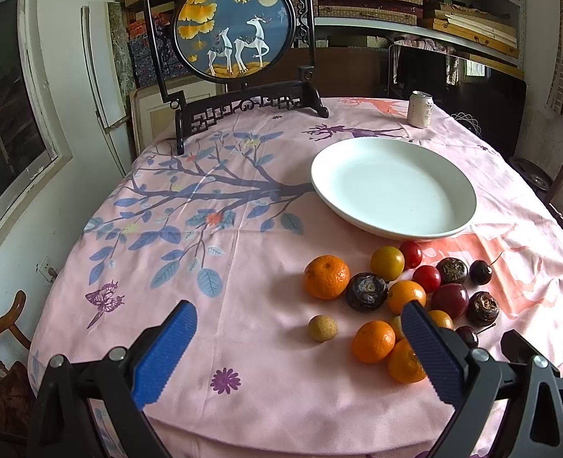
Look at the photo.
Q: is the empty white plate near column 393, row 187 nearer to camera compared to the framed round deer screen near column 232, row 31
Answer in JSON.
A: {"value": true}
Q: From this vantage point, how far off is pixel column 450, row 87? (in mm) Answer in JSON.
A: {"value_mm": 1836}
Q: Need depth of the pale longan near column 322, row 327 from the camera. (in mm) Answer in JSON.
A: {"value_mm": 201}
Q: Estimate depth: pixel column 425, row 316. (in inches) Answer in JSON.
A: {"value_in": 3.3}
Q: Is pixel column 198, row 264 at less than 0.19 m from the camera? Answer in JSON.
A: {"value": false}
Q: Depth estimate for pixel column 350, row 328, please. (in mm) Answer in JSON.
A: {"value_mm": 214}
